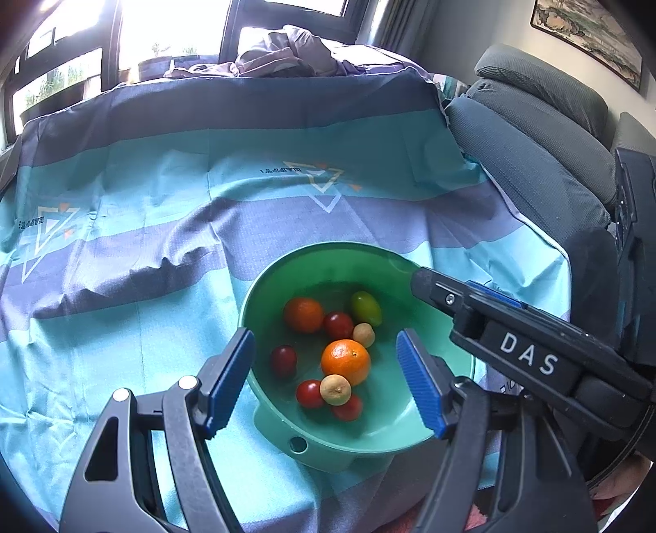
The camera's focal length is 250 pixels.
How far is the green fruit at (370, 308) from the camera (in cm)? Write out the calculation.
Physical size ≈ 3.1 cm
Edges: (352, 311), (380, 307)
Apparent size = √((380 − 352)² + (311 − 307)²) = 28 px
Depth = focal length × physical size / apparent size = 250 × 3.1 / 28 = 27.7 cm
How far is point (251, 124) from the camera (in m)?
0.49
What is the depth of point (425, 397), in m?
0.08
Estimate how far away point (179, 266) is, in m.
0.25
